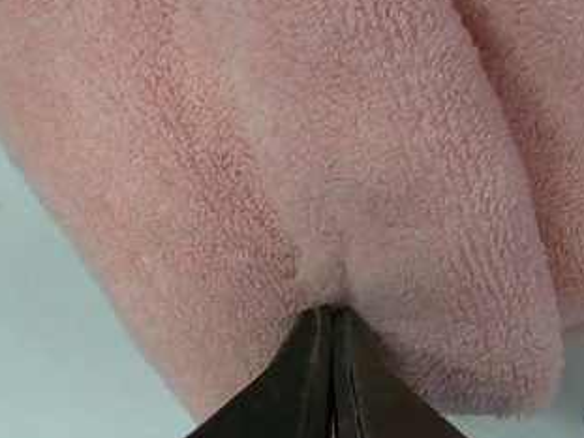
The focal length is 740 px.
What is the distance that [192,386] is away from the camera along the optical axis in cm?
14.9

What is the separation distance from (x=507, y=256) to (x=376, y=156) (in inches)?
1.05

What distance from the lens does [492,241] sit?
4.59 inches

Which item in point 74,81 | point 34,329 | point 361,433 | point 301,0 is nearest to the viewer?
point 361,433

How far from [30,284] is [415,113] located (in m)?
0.158

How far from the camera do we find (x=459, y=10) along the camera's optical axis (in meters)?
0.120

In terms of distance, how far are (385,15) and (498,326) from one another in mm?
53

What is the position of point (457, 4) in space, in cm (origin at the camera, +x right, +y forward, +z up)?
(2.7, 12.0, 3.5)

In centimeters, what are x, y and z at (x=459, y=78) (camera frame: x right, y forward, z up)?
(2.6, 11.5, 2.2)

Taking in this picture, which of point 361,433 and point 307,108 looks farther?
point 307,108

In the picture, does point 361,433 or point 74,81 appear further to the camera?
point 74,81

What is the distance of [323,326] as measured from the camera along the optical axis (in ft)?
0.428

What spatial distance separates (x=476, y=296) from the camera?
11.9 cm

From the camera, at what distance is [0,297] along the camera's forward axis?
0.792 feet

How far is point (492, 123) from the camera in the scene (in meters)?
0.116

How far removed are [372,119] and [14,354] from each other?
0.176 m

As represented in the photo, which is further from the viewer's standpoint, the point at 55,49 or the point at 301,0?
the point at 55,49

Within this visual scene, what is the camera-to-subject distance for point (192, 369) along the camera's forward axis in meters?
0.147

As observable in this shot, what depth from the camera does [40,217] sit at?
0.221 metres

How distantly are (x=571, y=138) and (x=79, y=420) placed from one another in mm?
186

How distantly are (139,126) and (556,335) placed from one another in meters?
0.082

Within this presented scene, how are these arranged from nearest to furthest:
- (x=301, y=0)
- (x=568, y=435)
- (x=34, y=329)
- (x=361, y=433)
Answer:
(x=361, y=433)
(x=301, y=0)
(x=568, y=435)
(x=34, y=329)

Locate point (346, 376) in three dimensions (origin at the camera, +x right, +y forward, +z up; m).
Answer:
(0.008, 0.107, -0.023)
